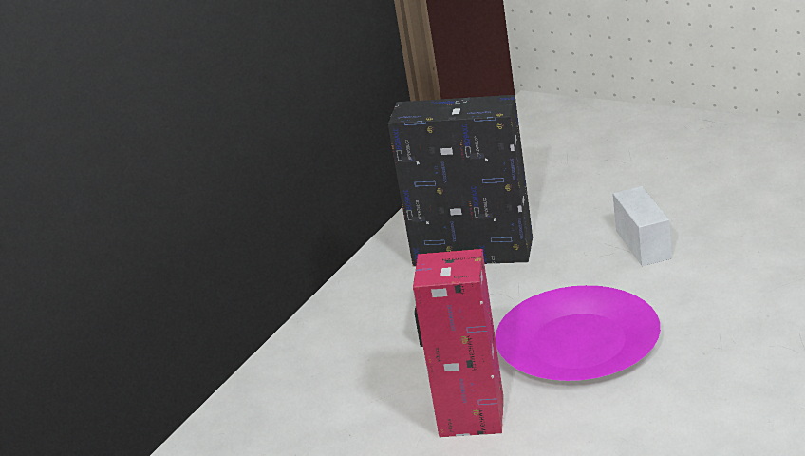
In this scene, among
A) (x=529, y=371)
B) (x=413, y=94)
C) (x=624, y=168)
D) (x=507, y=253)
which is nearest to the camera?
(x=529, y=371)

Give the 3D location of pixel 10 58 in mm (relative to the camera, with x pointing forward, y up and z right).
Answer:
(1754, 201, -465)

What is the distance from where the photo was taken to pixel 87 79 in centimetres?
187.1

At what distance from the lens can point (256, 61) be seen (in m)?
2.170

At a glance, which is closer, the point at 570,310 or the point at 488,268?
the point at 570,310

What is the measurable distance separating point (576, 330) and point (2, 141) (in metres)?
0.727

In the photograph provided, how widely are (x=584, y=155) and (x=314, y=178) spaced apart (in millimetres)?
439

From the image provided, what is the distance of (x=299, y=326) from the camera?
1.905m

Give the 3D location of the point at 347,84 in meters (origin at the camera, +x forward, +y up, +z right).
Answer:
(2.388, 0.233, -0.088)

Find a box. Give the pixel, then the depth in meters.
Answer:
(458, 342), 1.595 meters

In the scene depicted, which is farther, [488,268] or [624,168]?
[624,168]

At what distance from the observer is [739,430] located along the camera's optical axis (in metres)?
1.598

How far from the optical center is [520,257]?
195.2 cm

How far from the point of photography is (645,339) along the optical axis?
5.721 ft

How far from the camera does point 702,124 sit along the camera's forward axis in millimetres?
2212

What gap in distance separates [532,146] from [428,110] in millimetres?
377

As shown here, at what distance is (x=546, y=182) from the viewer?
2132 millimetres

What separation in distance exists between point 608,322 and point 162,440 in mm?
694
